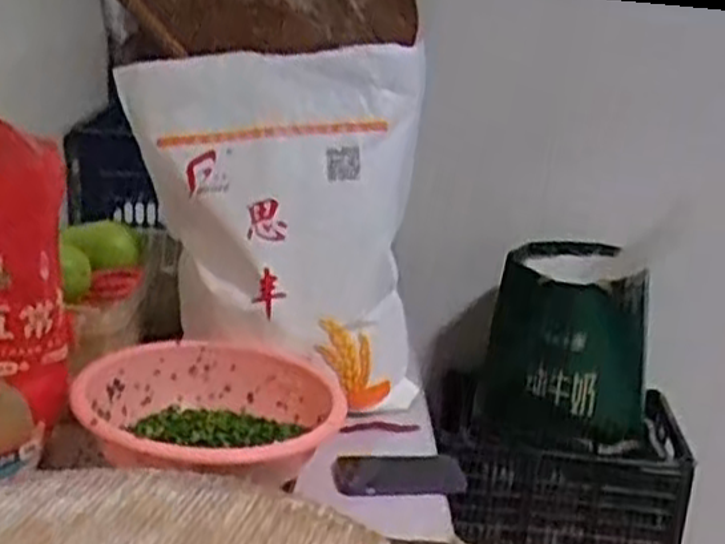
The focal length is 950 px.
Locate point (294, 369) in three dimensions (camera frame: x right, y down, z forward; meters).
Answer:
(-0.087, 0.124, 1.213)

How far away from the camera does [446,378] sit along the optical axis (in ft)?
7.088

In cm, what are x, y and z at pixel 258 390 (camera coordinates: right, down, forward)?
(-13.4, 15.3, 122.5)

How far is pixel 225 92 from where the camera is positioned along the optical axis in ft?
4.169

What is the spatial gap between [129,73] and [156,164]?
12.7 cm

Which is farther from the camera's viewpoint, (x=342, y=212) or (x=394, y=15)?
(x=394, y=15)

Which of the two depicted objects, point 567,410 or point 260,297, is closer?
point 260,297

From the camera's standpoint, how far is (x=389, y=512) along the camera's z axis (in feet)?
3.694

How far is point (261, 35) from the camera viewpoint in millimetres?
2368

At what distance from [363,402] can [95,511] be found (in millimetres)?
549

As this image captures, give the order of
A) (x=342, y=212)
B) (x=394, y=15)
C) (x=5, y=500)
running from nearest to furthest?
(x=5, y=500)
(x=342, y=212)
(x=394, y=15)

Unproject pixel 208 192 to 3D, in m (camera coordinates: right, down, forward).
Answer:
(-0.200, -0.103, 1.229)

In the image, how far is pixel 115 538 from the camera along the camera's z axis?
0.787 m

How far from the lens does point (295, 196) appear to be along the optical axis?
3.987ft

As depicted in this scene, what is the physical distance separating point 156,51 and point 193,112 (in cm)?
67.4

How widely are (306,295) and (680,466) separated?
3.425 feet

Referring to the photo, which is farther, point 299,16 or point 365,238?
point 299,16

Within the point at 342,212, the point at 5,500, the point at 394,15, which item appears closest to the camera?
the point at 5,500

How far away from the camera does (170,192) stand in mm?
1270

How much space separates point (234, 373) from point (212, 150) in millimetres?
288

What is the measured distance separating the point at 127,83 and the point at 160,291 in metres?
0.426

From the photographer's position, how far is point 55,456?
43.18 inches

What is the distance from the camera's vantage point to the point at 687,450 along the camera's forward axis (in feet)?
6.821
